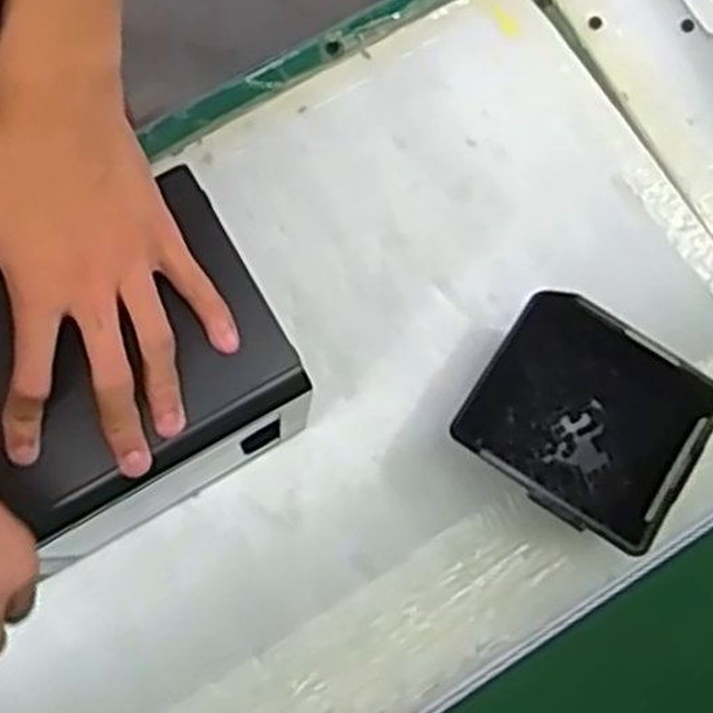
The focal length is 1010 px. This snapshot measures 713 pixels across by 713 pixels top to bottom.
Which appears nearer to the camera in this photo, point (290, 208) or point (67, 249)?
point (67, 249)

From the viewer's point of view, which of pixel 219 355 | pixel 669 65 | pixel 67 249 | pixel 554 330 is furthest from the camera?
pixel 669 65

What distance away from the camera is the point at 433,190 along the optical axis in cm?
71.0

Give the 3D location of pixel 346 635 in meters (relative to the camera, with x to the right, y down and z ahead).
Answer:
(-0.006, 0.174, 0.651)

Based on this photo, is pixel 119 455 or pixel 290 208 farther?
pixel 290 208

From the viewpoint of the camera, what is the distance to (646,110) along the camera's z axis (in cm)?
72.8

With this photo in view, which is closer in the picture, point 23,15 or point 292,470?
point 23,15

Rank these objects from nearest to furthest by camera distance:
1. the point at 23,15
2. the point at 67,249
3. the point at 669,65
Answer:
1. the point at 23,15
2. the point at 67,249
3. the point at 669,65

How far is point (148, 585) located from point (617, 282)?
1.224 ft

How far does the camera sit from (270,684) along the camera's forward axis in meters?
0.64

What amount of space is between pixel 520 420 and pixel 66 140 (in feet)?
1.21

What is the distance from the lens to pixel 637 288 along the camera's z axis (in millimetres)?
704

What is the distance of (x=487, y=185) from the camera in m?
0.71

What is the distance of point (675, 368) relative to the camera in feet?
2.11

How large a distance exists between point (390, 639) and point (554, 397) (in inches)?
7.32

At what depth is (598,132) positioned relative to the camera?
2.375 ft

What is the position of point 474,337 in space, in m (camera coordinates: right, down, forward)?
(0.080, -0.014, 0.692)

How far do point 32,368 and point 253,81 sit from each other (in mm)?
364

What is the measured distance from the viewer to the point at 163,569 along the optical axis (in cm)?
65.7

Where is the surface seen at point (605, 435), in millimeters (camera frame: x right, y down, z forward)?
(163, 51, 674)

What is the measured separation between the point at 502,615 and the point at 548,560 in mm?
46

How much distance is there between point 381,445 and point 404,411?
1.08 inches

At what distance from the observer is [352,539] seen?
0.67 metres
